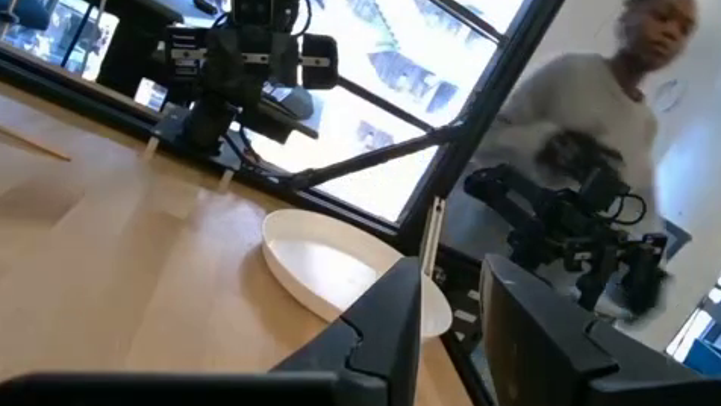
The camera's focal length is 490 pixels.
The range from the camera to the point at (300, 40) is 0.59m.
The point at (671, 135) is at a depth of 2.95m.
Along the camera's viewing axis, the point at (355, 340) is 0.07m out.
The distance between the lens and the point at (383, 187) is 0.89m.
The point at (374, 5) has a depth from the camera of 2.16m.
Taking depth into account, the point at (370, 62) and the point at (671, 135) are 2.08m apart.
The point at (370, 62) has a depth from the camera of 2.25m.
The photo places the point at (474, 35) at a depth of 2.19m.
